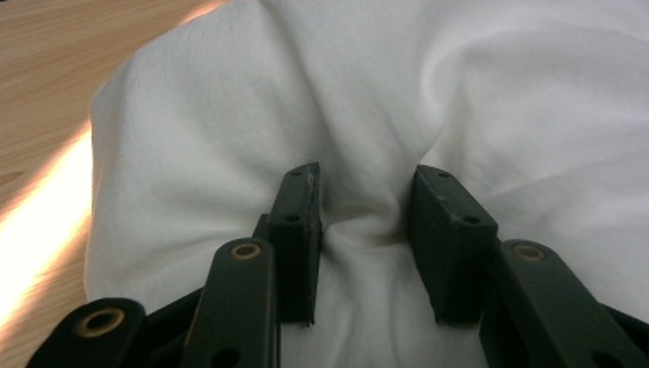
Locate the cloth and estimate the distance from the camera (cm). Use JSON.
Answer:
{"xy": [371, 226], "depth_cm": 10.4}

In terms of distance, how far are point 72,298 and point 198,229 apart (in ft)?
0.252

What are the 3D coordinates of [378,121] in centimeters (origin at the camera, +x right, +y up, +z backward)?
(1.6, 1.8, -10.2)

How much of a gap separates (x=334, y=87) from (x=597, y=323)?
0.258 feet

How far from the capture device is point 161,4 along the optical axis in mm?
272

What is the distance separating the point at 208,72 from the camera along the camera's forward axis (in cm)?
10.4

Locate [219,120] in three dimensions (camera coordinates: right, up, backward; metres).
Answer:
(-0.031, 0.019, -0.106)

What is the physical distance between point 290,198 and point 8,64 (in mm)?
254

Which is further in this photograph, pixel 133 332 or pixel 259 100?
pixel 259 100

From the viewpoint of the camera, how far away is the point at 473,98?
0.114 meters

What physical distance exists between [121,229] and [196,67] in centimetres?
5.1

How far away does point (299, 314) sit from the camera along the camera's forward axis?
8.2cm

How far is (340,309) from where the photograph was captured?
0.092 meters

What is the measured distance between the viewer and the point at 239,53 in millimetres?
104

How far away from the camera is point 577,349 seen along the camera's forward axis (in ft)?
0.150

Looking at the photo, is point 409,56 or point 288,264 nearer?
point 288,264

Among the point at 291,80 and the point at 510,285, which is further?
the point at 291,80

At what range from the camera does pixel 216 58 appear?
0.343ft
